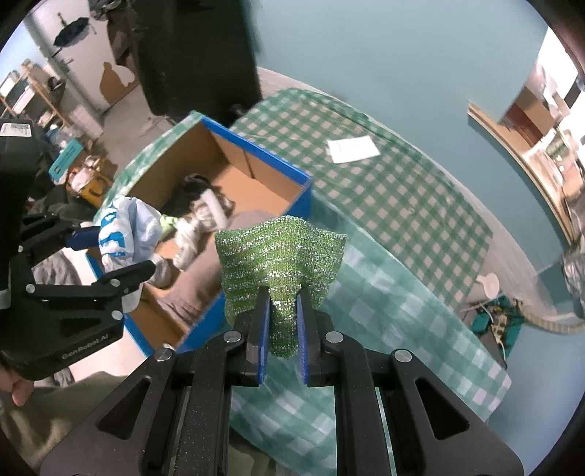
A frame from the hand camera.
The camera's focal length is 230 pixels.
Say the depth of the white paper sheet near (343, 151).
About 80.5 centimeters.
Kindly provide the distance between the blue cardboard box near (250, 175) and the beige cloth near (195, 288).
~22.3 centimeters
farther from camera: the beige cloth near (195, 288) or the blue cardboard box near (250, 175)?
Farther: the blue cardboard box
